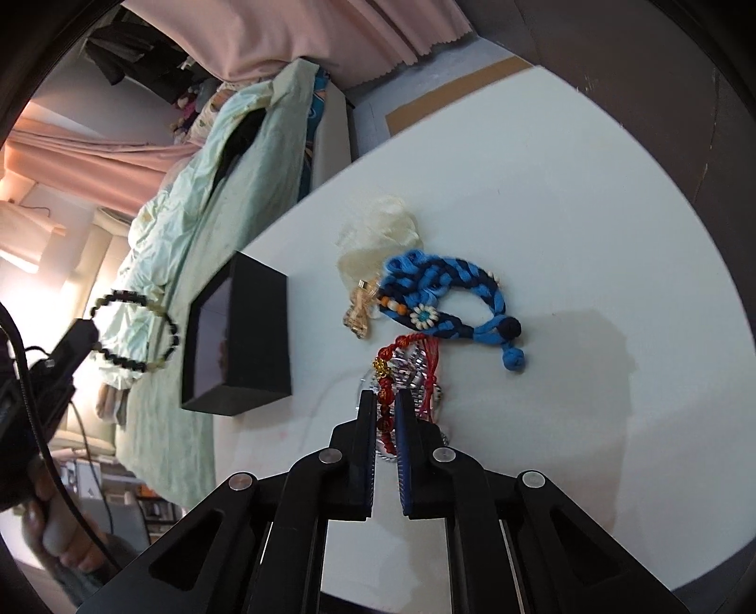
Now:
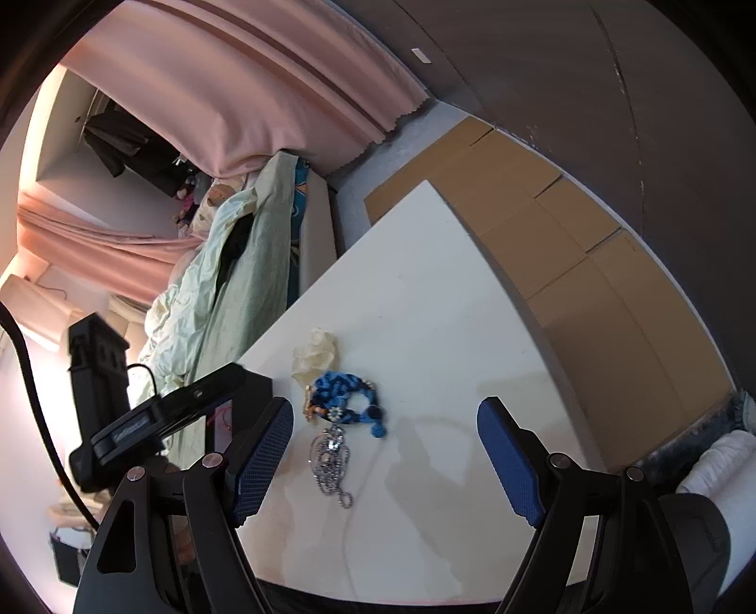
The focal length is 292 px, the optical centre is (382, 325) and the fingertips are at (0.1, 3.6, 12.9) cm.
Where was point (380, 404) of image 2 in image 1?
[514, 315]
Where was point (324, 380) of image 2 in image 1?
[405, 262]
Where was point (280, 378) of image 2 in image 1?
[300, 276]
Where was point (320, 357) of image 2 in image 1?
[396, 231]
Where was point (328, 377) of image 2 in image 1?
[413, 258]
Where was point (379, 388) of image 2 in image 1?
[509, 289]
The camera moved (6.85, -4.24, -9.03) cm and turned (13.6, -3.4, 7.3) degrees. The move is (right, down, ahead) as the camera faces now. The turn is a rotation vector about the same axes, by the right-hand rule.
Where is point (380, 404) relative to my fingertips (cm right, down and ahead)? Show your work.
In image 1: (514, 315)
Lens distortion: small
Without the rotation = (514, 315) rotated by (-13.6, 3.4, -7.3) degrees = (540, 367)
Parallax in x = 540 − 380 = 160 px
Pixels from centre = 540 − 382 = 158 px
Depth = (focal length × move right − pixels from centre × move ahead) ÷ parallax = (292 × 6.85 − 158 × (-9.03)) ÷ 160 = (2000.2 − (-1426.74)) ÷ 160 = 3426.94 ÷ 160 = 21.4 cm
Right of the camera ≈ -0.1 cm
Down from the camera ≈ 6.0 cm
From the fingertips = (right, down, depth) − fingertips = (-0.1, 6.0, 21.4) − (0.1, 3.6, 12.9) = (-0.2, 2.4, 8.5) cm
Between the fingers? no
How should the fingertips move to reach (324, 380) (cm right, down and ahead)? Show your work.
In image 1: (405, 262)
Lens distortion: small
Without the rotation = (405, 262) rotated by (-13.6, 3.4, -7.3) degrees = (418, 328)
Parallax in x = 418 − 324 = 94 px
Pixels from centre = 418 − 382 = 36 px
Depth = (focal length × move right − pixels from centre × move ahead) ÷ parallax = (292 × 6.85 − 36 × (-9.03)) ÷ 94 = (2000.2 − (-325.08)) ÷ 94 = 2325.28 ÷ 94 = 24.7 cm
Right of the camera ≈ -5.0 cm
Down from the camera ≈ 4.8 cm
From the fingertips = (right, down, depth) − fingertips = (-5.0, 4.8, 24.7) − (0.1, 3.6, 12.9) = (-5.1, 1.2, 11.8) cm
Between the fingers? no
